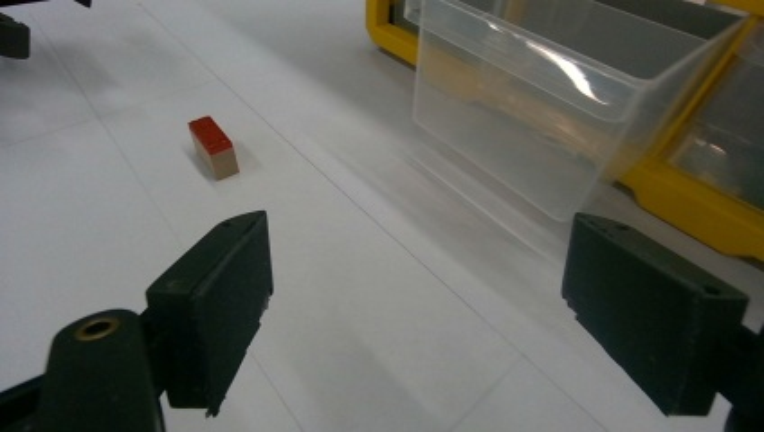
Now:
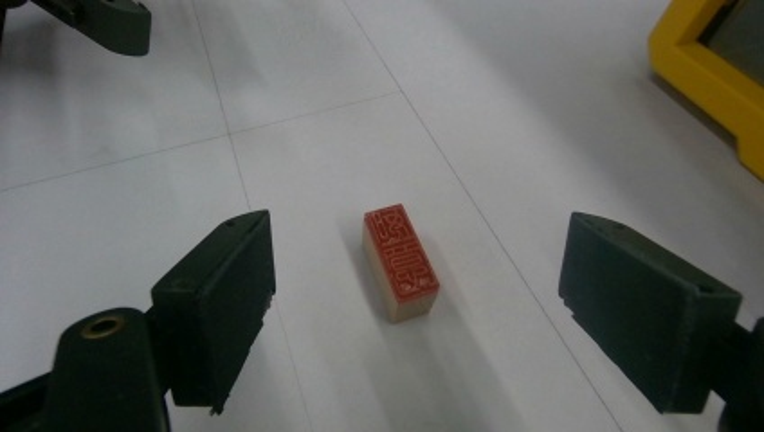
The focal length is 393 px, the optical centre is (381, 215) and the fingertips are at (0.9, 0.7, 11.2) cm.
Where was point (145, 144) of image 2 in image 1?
[35, 129]
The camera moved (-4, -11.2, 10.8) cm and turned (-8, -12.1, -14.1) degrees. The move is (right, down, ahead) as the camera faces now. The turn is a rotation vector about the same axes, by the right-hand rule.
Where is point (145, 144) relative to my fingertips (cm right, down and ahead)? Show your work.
Same point in image 1: (35, 129)
Lens distortion: small
With the camera's turn undone = (35, 129) rotated by (8, 12.1, 14.1) degrees = (180, 20)
Shift in y = 20 − 144 = -124 px
Pixels from centre = 20 − 215 = -195 px
Depth = (focal length × move down − pixels from centre × move ahead) ÷ shift = (393 × (-11.2) − (-195) × 10.8) ÷ (-124) = (-4401.6 − (-2106)) ÷ (-124) = -2295.6 ÷ (-124) = 18.5 cm
Right of the camera = (x − centre x) × depth ÷ focal length = (145 − 381) × 18.5 ÷ 393 = -11.1 cm
Down from the camera = (y − centre y) × depth ÷ focal length = (144 − 215) × 18.5 ÷ 393 = -3.3 cm
Offset = (right, down, depth) − fingertips = (-11.1, -3.3, 18.5) − (0.9, 0.7, 11.2) = (-12.0, -4.0, 7.3) cm
Between the fingers? no
